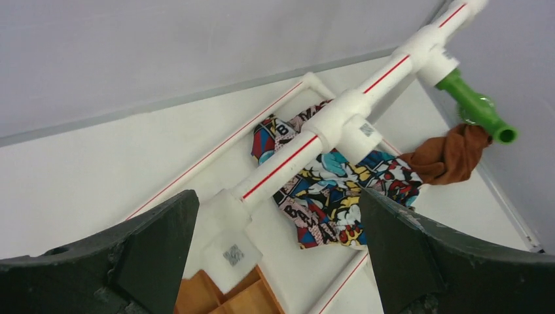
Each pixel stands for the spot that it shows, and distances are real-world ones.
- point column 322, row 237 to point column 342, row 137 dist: 37.5 centimetres
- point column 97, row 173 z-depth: 58.5 centimetres
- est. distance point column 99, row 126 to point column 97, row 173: 11.3 centimetres
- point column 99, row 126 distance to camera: 62.6 centimetres
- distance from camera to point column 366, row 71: 78.9 centimetres
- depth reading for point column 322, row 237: 57.5 centimetres
